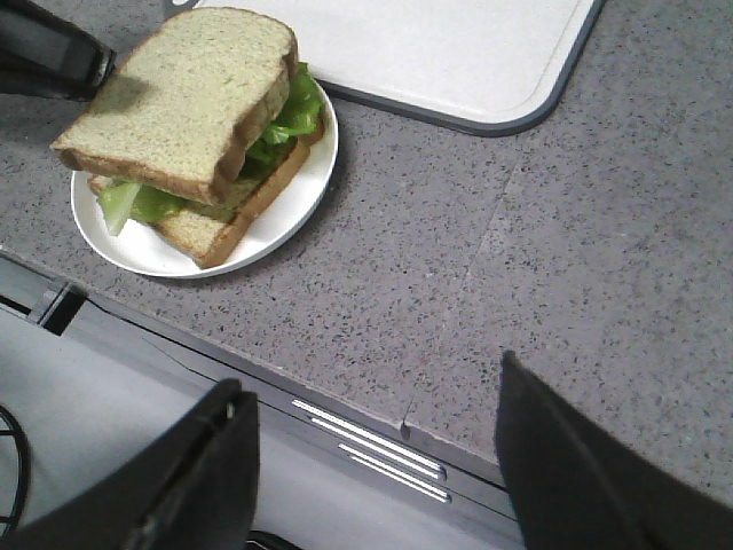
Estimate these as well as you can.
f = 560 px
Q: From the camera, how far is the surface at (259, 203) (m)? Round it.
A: I'd say 0.36 m.
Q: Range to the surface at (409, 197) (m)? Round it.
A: It's 0.36 m away.
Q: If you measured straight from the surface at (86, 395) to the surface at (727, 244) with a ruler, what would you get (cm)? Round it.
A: Close to 131 cm.
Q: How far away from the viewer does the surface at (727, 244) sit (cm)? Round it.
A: 31 cm or so.
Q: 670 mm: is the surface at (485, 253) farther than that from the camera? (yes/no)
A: no
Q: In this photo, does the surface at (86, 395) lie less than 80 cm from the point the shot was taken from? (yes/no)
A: no
